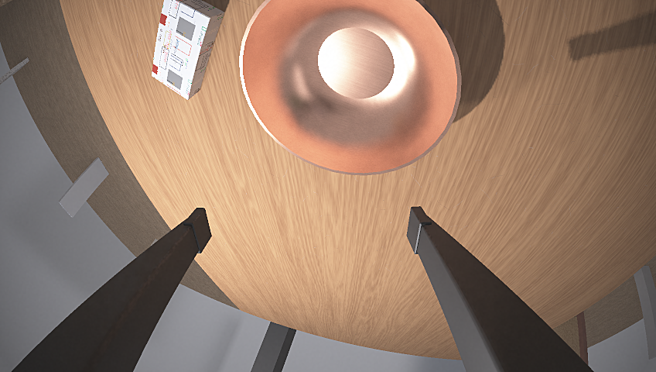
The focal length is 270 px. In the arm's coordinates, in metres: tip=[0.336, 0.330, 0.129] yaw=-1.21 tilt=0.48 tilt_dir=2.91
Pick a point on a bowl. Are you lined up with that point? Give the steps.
Bowl: at (351, 80)
Where the gripper would land: (365, 79)
Gap right in the picture ~ -0.013 m
Gap up in the picture ~ -0.003 m
Picture right, in the arm's axes = (cos(yaw), sin(yaw)) = (cos(-1.21), sin(-1.21)) = (0.353, -0.936)
Picture up, in the arm's axes = (-sin(yaw), cos(yaw)) = (0.936, 0.353)
Move = gap right * picture right + gap up * picture up = -0.013 * (0.353, -0.936) + (-0.003) * (0.936, 0.353) = (-0.007, 0.011) m
Target = tip + move = (0.336, 0.330) + (-0.007, 0.011) = (0.329, 0.341) m
Length of the move = sqrt((-0.007)**2 + 0.011**2) = 0.013 m
Lined up (within 0.02 m)? 0.013 < 0.02, so yes
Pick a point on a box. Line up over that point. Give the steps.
Box: at (185, 44)
Where the gripper would land: (365, 79)
Gap right in the picture ~ -0.180 m
Gap up in the picture ~ 0.040 m
Picture right, in the arm's axes = (cos(yaw), sin(yaw)) = (cos(-1.21), sin(-1.21)) = (0.353, -0.936)
Picture up, in the arm's axes = (-sin(yaw), cos(yaw)) = (0.936, 0.353)
Move = gap right * picture right + gap up * picture up = -0.180 * (0.353, -0.936) + 0.040 * (0.936, 0.353) = (-0.026, 0.183) m
Target = tip + move = (0.336, 0.330) + (-0.026, 0.183) = (0.310, 0.513) m
Length of the move = sqrt((-0.026)**2 + 0.183**2) = 0.185 m
Lined up before the move (within 0.02 m)? 0.185 >= 0.02, so no
